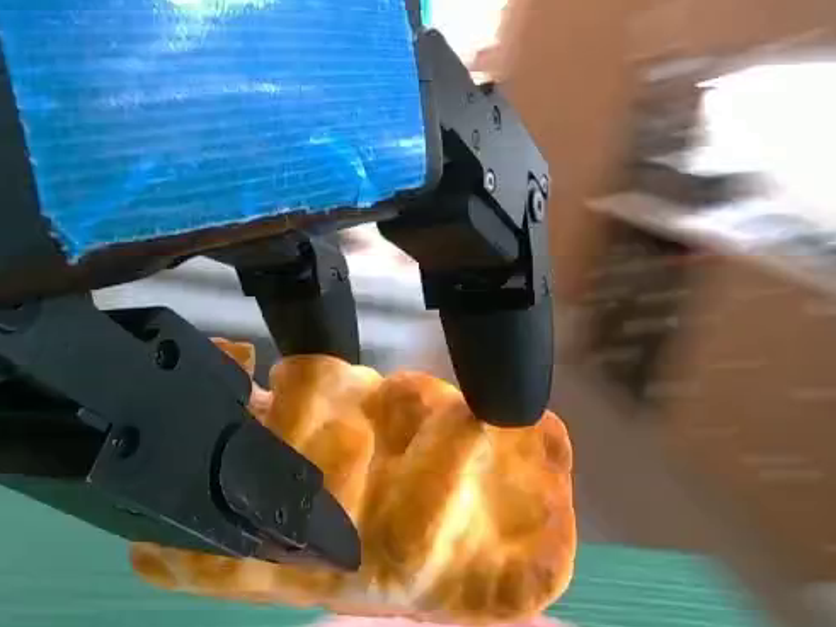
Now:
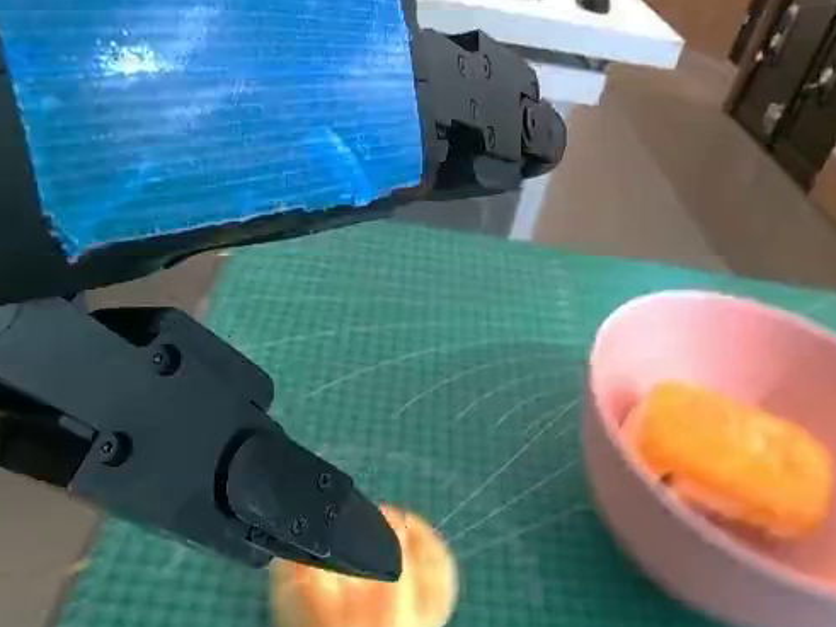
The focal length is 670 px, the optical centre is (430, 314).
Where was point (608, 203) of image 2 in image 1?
hidden
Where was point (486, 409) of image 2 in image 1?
out of view
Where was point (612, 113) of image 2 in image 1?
hidden
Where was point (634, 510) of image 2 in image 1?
out of view
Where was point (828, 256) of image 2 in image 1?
[687, 491]
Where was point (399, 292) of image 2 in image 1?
[103, 586]
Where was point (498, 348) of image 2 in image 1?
out of view
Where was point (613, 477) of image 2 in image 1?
out of view
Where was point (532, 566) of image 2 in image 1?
out of view
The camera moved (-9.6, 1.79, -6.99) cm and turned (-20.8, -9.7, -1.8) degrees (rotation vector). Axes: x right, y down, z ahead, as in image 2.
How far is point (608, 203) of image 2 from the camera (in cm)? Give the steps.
In image 1: hidden, so can't triangulate
Depth by eye ≈ 228.4 cm
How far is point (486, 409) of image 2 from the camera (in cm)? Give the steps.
In image 1: out of view, so can't triangulate
Depth by eye ≈ 42.2 cm
